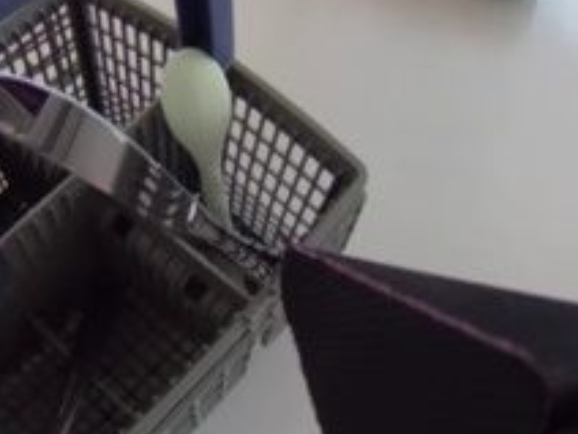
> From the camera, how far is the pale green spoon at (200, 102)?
approx. 20.5 cm
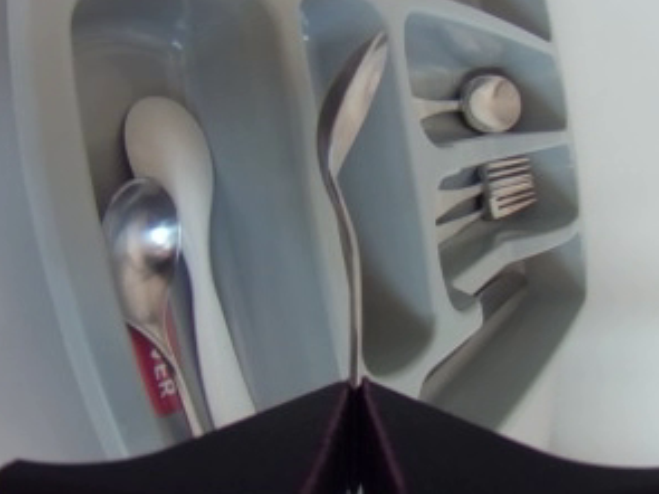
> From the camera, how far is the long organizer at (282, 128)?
approx. 13.3 cm
